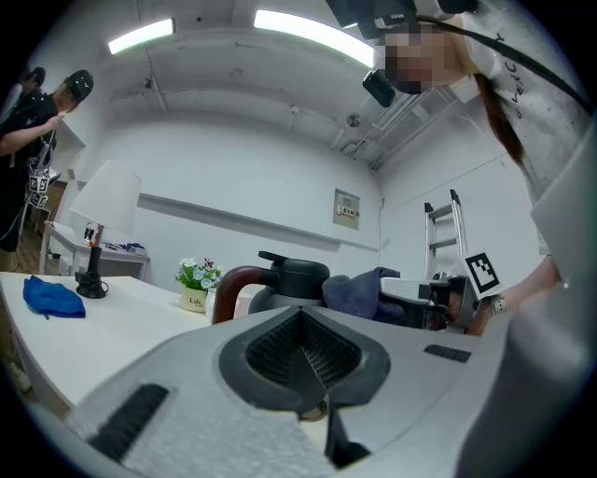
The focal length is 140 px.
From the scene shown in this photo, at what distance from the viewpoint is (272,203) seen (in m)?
1.72

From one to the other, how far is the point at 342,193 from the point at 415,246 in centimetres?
127.2

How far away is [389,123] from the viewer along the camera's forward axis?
1.58 metres

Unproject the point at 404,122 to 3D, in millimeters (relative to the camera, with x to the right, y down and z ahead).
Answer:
(1655, -1799, 1521)

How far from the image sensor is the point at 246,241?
1653 millimetres

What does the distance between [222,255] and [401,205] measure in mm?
2567

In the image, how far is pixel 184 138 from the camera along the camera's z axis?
148.4 centimetres

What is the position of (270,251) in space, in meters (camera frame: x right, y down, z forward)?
(-0.344, 0.177, 1.717)

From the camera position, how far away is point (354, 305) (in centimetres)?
15.0

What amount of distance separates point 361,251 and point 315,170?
4.681ft

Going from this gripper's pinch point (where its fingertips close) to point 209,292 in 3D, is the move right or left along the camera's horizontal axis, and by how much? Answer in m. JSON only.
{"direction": "left", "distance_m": 0.293}

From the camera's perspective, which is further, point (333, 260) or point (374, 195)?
point (374, 195)

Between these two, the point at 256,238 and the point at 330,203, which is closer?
the point at 256,238

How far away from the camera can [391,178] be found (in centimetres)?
211.1

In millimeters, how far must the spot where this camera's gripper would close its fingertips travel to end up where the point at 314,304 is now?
61

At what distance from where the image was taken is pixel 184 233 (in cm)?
143.6

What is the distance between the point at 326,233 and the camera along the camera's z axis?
1.87 metres

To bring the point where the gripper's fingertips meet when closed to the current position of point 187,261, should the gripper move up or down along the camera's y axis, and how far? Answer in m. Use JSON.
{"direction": "down", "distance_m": 0.029}

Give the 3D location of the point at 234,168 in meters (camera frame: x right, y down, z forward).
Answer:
(-0.839, -0.903, 1.645)

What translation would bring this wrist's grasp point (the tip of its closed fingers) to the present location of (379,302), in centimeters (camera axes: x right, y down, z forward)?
(9.7, 3.2, 5.1)

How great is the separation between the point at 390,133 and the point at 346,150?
82.5 centimetres

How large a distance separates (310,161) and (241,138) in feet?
3.60

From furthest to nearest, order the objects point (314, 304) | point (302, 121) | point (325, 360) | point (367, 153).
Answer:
point (367, 153) > point (302, 121) > point (314, 304) > point (325, 360)

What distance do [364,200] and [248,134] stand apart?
83.51 inches

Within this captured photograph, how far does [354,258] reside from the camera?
1999 millimetres

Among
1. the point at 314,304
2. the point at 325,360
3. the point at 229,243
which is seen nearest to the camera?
the point at 325,360

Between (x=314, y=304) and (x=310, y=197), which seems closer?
(x=314, y=304)
